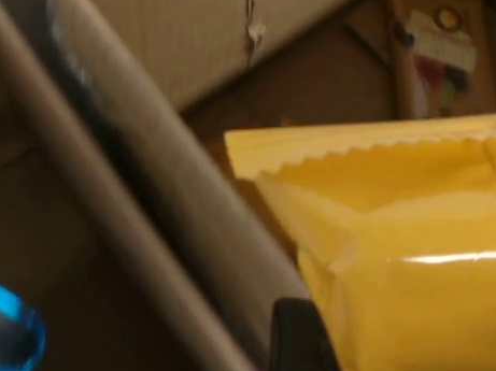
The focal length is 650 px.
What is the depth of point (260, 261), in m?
0.20
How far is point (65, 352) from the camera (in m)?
0.33
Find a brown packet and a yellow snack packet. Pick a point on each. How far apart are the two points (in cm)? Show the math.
Brown packet: at (438, 39), depth ≈ 37.6 cm
Yellow snack packet: at (457, 290), depth ≈ 11.4 cm
Difference across the image ≈ 14.3 cm
Depth difference = 37.6 - 11.4 = 26.2 cm
Total distance = sqrt(difference across the image^2 + depth difference^2) = sqrt(14.3^2 + 26.2^2) = 29.8 cm
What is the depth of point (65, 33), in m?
0.24
